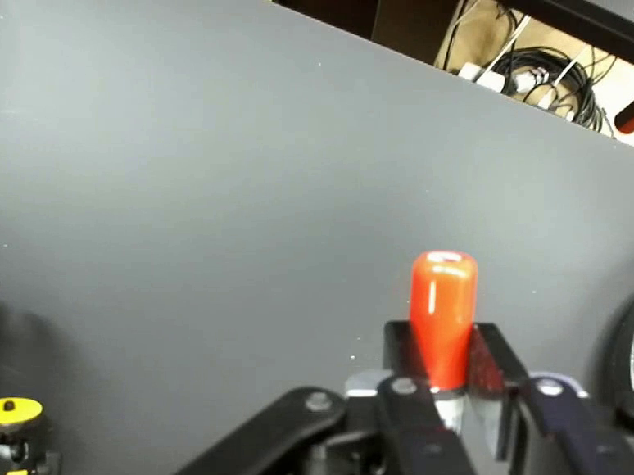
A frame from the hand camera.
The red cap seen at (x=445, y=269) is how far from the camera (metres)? ~0.163 metres
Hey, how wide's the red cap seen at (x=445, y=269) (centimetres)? ~1.7 centimetres
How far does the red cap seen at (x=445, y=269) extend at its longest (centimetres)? ~3.8 centimetres
